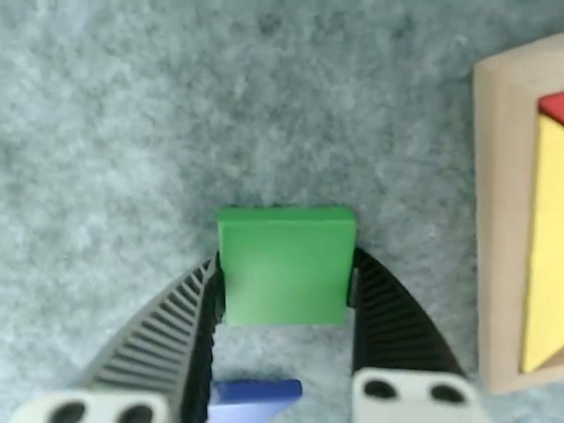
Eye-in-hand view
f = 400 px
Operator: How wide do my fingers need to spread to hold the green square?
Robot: ~4 cm
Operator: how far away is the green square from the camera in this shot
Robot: ~11 cm
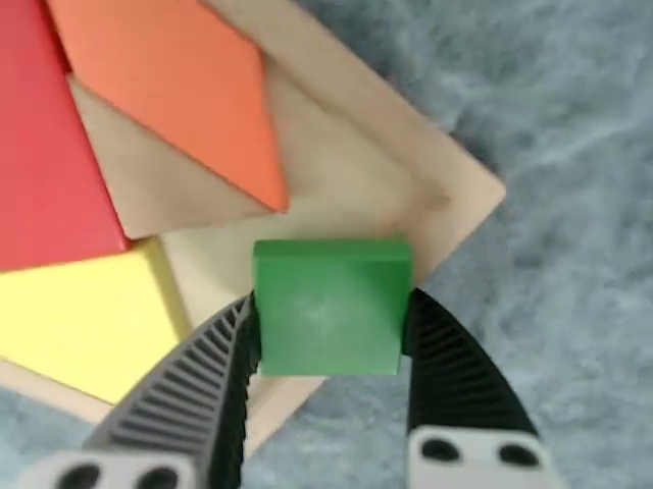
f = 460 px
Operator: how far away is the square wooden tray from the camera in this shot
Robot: ~11 cm
